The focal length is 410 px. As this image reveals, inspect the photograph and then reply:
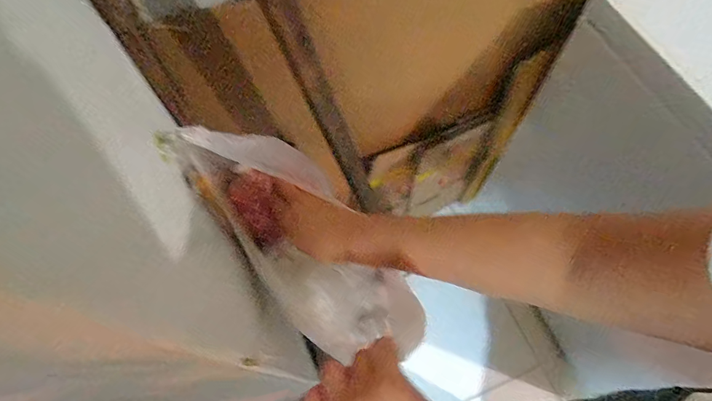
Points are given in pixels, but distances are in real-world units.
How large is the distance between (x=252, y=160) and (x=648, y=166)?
3.189 ft

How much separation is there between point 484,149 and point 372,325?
737mm

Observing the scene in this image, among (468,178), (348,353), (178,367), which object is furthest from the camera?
(468,178)

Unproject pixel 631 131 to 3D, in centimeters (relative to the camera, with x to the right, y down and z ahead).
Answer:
(60.6, -15.2, 89.5)

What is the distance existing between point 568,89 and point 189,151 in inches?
31.11

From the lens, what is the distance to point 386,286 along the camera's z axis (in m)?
0.513

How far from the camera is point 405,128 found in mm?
1075

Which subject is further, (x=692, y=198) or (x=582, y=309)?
(x=692, y=198)

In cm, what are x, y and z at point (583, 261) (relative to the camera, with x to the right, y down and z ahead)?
(19.4, 5.2, 34.9)

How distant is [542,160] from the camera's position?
3.556ft

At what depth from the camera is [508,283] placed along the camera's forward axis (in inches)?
14.93

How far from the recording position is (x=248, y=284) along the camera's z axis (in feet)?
1.652

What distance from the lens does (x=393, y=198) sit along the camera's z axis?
3.913ft

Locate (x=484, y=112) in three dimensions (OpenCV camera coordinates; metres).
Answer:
(0.310, -0.214, 0.987)

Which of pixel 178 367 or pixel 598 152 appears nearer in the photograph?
pixel 178 367

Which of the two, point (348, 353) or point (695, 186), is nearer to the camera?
point (348, 353)

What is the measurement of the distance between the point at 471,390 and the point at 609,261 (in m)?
0.974

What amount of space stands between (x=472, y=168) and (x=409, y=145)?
208 mm

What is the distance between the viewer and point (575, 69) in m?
0.803

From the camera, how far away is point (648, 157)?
3.083 feet

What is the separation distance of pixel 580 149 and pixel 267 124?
0.761 meters

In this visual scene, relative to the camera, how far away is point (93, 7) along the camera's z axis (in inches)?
19.95

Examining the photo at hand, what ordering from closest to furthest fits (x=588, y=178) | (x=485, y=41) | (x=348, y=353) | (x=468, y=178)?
(x=348, y=353) < (x=485, y=41) < (x=588, y=178) < (x=468, y=178)
